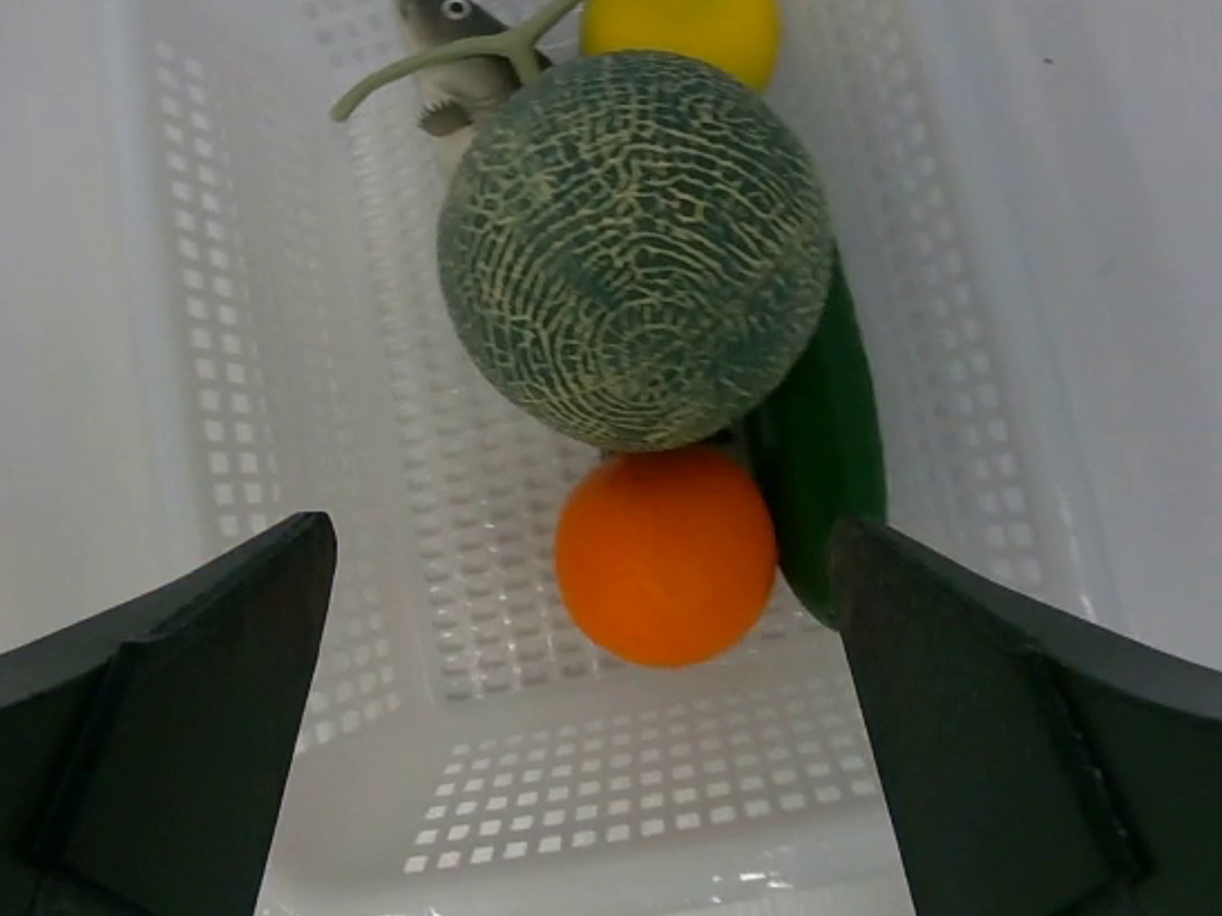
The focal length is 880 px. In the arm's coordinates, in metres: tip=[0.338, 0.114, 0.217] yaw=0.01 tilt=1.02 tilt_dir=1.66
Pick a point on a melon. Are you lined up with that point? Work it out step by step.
Melon: pixel (635, 233)
Spot straight below the gripper: (638, 544)
Offset right in the image: about 0.007 m
Offset up in the image: about 0.076 m
Image right, in the arm's axes = (cos(yaw), sin(yaw)) = (cos(0.01), sin(0.01)) = (1.000, 0.010)
Image up, in the arm's axes = (-sin(yaw), cos(yaw)) = (-0.010, 1.000)
Move = offset right * image right + offset up * image up = 0.007 * (1.000, 0.010) + 0.076 * (-0.010, 1.000) = (0.006, 0.076) m
Goal = tip + move = (0.338, 0.114) + (0.006, 0.076) = (0.344, 0.190) m
Distance to move = sqrt(0.006^2 + 0.076^2) = 0.076 m
Lined up (within 0.02 m)? 0.076 >= 0.02, so no
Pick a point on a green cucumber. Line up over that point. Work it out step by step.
Green cucumber: pixel (814, 436)
Spot straight below the gripper: (638, 544)
Offset right in the image: about 0.057 m
Offset up in the image: about 0.034 m
Image right, in the arm's axes = (cos(yaw), sin(yaw)) = (cos(0.01), sin(0.01)) = (1.000, 0.010)
Image up, in the arm's axes = (-sin(yaw), cos(yaw)) = (-0.010, 1.000)
Move = offset right * image right + offset up * image up = 0.057 * (1.000, 0.010) + 0.034 * (-0.010, 1.000) = (0.057, 0.035) m
Goal = tip + move = (0.338, 0.114) + (0.057, 0.035) = (0.395, 0.149) m
Distance to move = sqrt(0.057^2 + 0.035^2) = 0.067 m
Lined up before moving (within 0.02 m)? 0.067 >= 0.02, so no
